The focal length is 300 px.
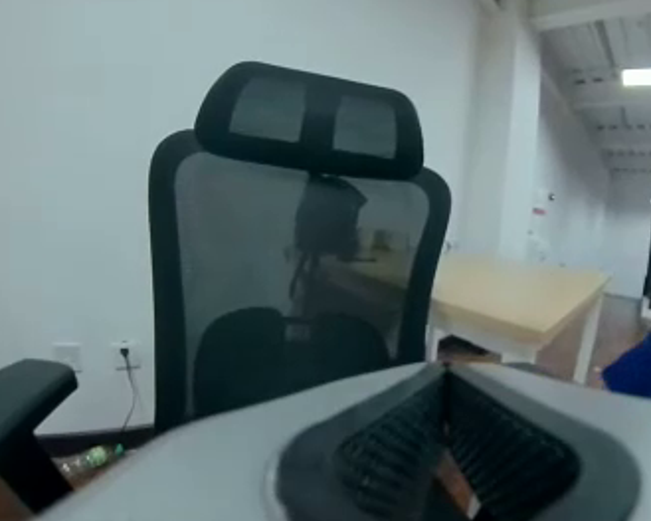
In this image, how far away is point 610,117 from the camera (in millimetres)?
2486

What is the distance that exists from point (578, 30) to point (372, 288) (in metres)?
2.905

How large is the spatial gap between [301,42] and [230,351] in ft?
3.353

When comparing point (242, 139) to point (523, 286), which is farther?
point (523, 286)

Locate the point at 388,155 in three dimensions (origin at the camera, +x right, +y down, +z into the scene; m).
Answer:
(0.089, -0.157, 0.423)

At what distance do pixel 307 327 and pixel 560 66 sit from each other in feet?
11.324

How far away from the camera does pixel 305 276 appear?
44.0cm

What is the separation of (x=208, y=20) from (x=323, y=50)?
41.6 centimetres

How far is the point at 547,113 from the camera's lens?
6.486ft

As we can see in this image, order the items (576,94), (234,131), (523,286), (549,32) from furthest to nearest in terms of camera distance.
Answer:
(576,94) > (549,32) > (523,286) > (234,131)

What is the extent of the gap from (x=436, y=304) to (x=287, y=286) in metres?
0.283

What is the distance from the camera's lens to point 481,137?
1.480 metres

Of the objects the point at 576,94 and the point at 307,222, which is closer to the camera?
the point at 307,222

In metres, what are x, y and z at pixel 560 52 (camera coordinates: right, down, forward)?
(2.068, -1.956, 1.772)

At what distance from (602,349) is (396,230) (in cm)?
217.7

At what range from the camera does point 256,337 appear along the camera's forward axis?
433 mm

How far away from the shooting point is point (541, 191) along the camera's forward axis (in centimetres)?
205.6

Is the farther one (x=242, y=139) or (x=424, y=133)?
(x=424, y=133)

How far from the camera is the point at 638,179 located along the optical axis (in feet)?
9.217

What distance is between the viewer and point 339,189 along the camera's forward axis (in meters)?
0.438

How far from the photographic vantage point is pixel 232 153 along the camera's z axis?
1.358ft

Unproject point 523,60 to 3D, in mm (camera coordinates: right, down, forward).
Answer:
(1166, -1267, 1327)

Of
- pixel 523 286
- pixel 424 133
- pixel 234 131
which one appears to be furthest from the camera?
pixel 424 133
